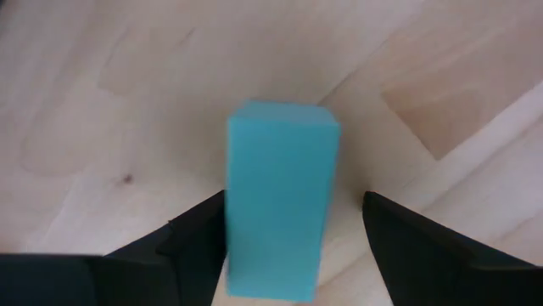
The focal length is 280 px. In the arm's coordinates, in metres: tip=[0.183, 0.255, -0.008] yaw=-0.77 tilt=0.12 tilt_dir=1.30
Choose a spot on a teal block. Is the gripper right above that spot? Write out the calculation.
Teal block: at (280, 200)
Spot straight below the gripper: (299, 203)
Offset right in the picture ≈ -0.007 m
Offset up in the picture ≈ 0.013 m
Picture right, in the arm's axes = (cos(yaw), sin(yaw)) = (cos(-0.77), sin(-0.77)) = (0.718, -0.696)
Picture up, in the arm's axes = (-sin(yaw), cos(yaw)) = (0.696, 0.718)
Move = offset right × picture right + offset up × picture up = -0.007 × (0.718, -0.696) + 0.013 × (0.696, 0.718) = (0.004, 0.014) m
Target = tip + move = (0.183, 0.255) + (0.004, 0.014) = (0.187, 0.269) m
Length of the move = √(0.004² + 0.014²) = 0.015 m
Lined up (within 0.02 m)? 0.015 < 0.02, so yes
